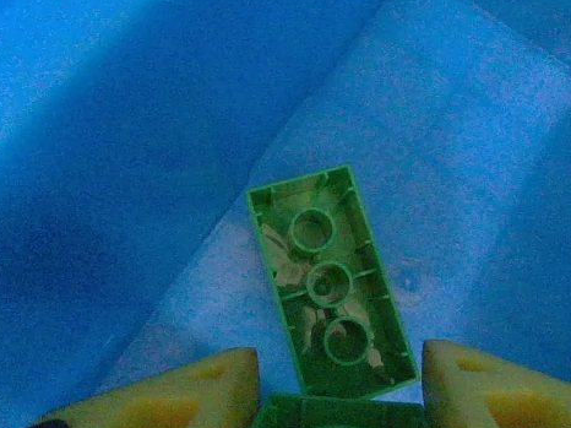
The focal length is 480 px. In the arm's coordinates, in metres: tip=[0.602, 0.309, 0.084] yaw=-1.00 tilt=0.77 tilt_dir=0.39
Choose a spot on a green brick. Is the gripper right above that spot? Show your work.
Green brick: pixel (352, 351)
Going straight down, the gripper lands at: (307, 359)
Gap right in the picture: about 0.012 m
Gap up in the picture: about 0.003 m
Picture right, in the arm's axes = (cos(yaw), sin(yaw)) = (cos(-1.00), sin(-1.00)) = (0.540, -0.841)
Picture up, in the arm's axes = (-sin(yaw), cos(yaw)) = (0.841, 0.540)
Move = gap right * picture right + gap up * picture up = 0.012 * (0.540, -0.841) + 0.003 * (0.841, 0.540) = (0.009, -0.008) m
Target = tip + move = (0.602, 0.309) + (0.009, -0.008) = (0.611, 0.301) m
Distance to move = sqrt(0.009^2 + (-0.008)^2) = 0.012 m
Lined up (within 0.02 m)? 0.012 < 0.02, so yes
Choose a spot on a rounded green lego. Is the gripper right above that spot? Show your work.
Rounded green lego: pixel (330, 280)
Going straight down, the gripper lands at: (307, 359)
Gap right in the picture: about 0.006 m
Gap up in the picture: about 0.022 m
Picture right, in the arm's axes = (cos(yaw), sin(yaw)) = (cos(-1.00), sin(-1.00)) = (0.540, -0.841)
Picture up, in the arm's axes = (-sin(yaw), cos(yaw)) = (0.841, 0.540)
Move = gap right * picture right + gap up * picture up = 0.006 * (0.540, -0.841) + 0.022 * (0.841, 0.540) = (0.022, 0.007) m
Target = tip + move = (0.602, 0.309) + (0.022, 0.007) = (0.624, 0.316) m
Distance to move = sqrt(0.022^2 + 0.007^2) = 0.023 m
Lined up (within 0.02 m)? 0.023 >= 0.02, so no
